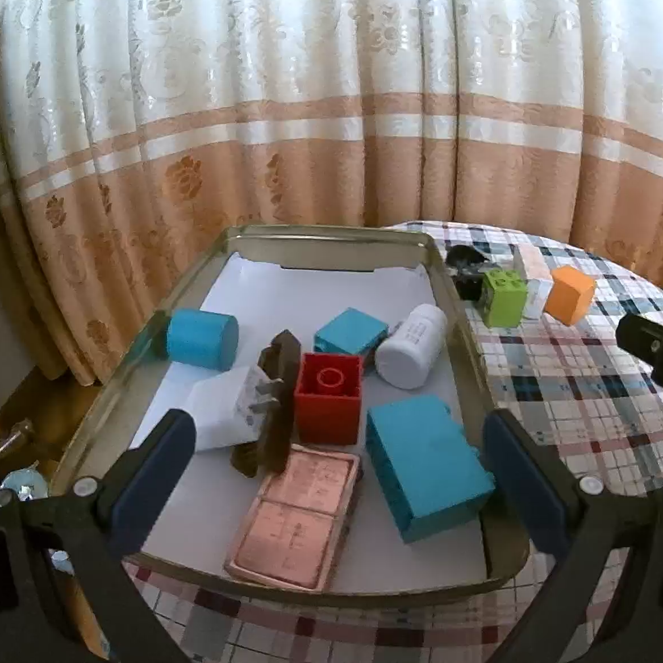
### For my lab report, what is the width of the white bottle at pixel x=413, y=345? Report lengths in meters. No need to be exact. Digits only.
0.03

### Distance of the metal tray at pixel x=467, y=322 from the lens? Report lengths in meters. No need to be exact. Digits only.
0.20

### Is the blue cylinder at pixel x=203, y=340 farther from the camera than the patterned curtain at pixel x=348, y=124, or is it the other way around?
patterned curtain

